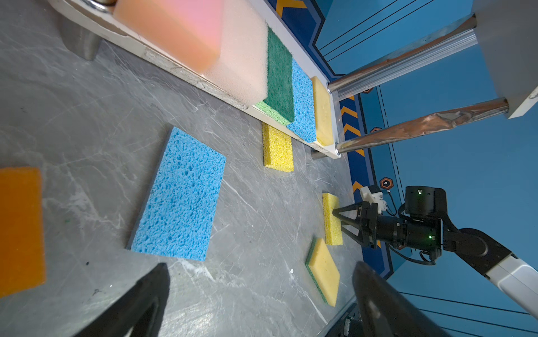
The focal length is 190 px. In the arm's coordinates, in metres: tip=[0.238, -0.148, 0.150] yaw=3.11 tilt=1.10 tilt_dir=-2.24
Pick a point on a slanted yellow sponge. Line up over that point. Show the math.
Slanted yellow sponge: pixel (324, 273)
Where the gripper would land: (154, 257)
Offset right in the image ≈ 0.337 m
Offset up in the image ≈ -0.055 m
Image right, in the arm's axes = (cos(yaw), sin(yaw)) = (cos(3.11), sin(3.11)) = (-1.000, 0.032)
Image up, in the arm's axes = (-sin(yaw), cos(yaw)) = (-0.032, -1.000)
Move = offset right × image right + offset up × image up = 0.337 × (-1.000, 0.032) + (-0.055) × (-0.032, -1.000) = (-0.335, 0.066) m
Target = tip + move = (0.238, -0.148) + (-0.335, 0.066) = (-0.097, -0.082) m
Length of the move = √((-0.335)² + 0.066²) = 0.341 m
Lined up before moving (within 0.02 m)? 0.341 ≥ 0.02, so no
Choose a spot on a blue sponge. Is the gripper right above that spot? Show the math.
Blue sponge: pixel (172, 229)
Where the gripper would land: (154, 257)
Offset right in the image ≈ 0.013 m
Offset up in the image ≈ 0.022 m
Image right, in the arm's axes = (cos(yaw), sin(yaw)) = (cos(3.11), sin(3.11)) = (-1.000, 0.032)
Image up, in the arm's axes = (-sin(yaw), cos(yaw)) = (-0.032, -1.000)
Move = offset right × image right + offset up × image up = 0.013 × (-1.000, 0.032) + 0.022 × (-0.032, -1.000) = (-0.014, -0.022) m
Target = tip + move = (0.238, -0.148) + (-0.014, -0.022) = (0.224, -0.170) m
Length of the move = √((-0.014)² + (-0.022)²) = 0.026 m
Lined up (within 0.02 m)? 0.026 ≥ 0.02, so no
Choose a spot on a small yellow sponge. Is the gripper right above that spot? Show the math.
Small yellow sponge: pixel (277, 141)
Where the gripper would land: (154, 257)
Offset right in the image ≈ 0.187 m
Offset up in the image ≈ 0.173 m
Image right, in the arm's axes = (cos(yaw), sin(yaw)) = (cos(3.11), sin(3.11)) = (-1.000, 0.032)
Image up, in the arm's axes = (-sin(yaw), cos(yaw)) = (-0.032, -1.000)
Move = offset right × image right + offset up × image up = 0.187 × (-1.000, 0.032) + 0.173 × (-0.032, -1.000) = (-0.193, -0.167) m
Target = tip + move = (0.238, -0.148) + (-0.193, -0.167) = (0.045, -0.315) m
Length of the move = √((-0.193)² + (-0.167)²) = 0.255 m
Lined up (within 0.02 m)? 0.255 ≥ 0.02, so no
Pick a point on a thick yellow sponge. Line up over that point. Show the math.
Thick yellow sponge: pixel (333, 228)
Where the gripper would land: (154, 257)
Offset right in the image ≈ 0.426 m
Offset up in the image ≈ 0.028 m
Image right, in the arm's axes = (cos(yaw), sin(yaw)) = (cos(3.11), sin(3.11)) = (-1.000, 0.032)
Image up, in the arm's axes = (-sin(yaw), cos(yaw)) = (-0.032, -1.000)
Move = offset right × image right + offset up × image up = 0.426 × (-1.000, 0.032) + 0.028 × (-0.032, -1.000) = (-0.427, -0.014) m
Target = tip + move = (0.238, -0.148) + (-0.427, -0.014) = (-0.189, -0.162) m
Length of the move = √((-0.427)² + (-0.014)²) = 0.427 m
Lined up before moving (within 0.02 m)? 0.427 ≥ 0.02, so no
